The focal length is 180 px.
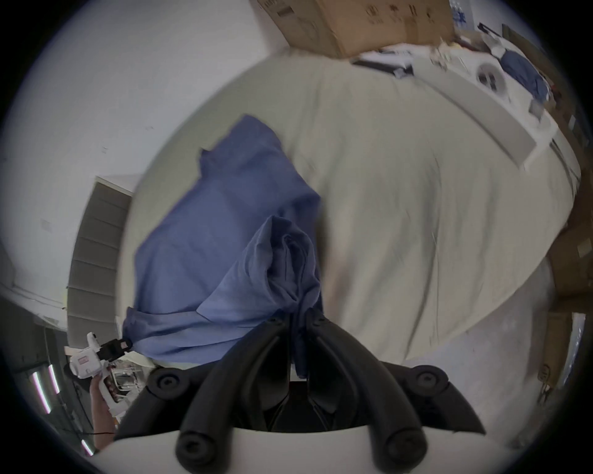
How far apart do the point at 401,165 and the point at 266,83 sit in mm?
514

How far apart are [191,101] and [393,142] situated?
3.594 feet

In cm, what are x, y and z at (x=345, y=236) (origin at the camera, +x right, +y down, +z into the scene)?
(5.4, -0.1, 18.8)

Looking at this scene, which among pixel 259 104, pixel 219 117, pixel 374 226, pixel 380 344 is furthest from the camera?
pixel 219 117

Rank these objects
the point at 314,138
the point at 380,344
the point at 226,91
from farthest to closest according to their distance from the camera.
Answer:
the point at 226,91
the point at 314,138
the point at 380,344

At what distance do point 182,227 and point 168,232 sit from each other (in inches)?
2.81

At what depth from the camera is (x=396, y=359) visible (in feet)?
0.423

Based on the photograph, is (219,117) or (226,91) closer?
(219,117)

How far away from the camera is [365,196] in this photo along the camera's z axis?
0.624 ft

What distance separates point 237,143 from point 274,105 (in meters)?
0.133

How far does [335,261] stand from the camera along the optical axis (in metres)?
0.185

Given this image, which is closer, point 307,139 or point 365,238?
point 365,238

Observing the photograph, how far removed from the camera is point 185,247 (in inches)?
12.02

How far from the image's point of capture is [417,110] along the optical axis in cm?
18.5

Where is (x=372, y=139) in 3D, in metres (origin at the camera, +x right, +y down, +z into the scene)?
(0.106, -0.137, 0.206)

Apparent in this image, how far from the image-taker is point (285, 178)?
23.9 cm

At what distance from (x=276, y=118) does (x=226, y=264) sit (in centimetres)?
30.0

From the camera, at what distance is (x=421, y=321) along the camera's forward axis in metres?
0.131

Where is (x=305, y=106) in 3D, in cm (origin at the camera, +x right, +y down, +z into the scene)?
(1.9, -25.7, 28.4)

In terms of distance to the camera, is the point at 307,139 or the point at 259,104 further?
the point at 259,104

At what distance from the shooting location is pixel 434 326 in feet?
0.404

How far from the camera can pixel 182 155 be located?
0.511 m

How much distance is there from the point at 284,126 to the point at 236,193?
0.156 m
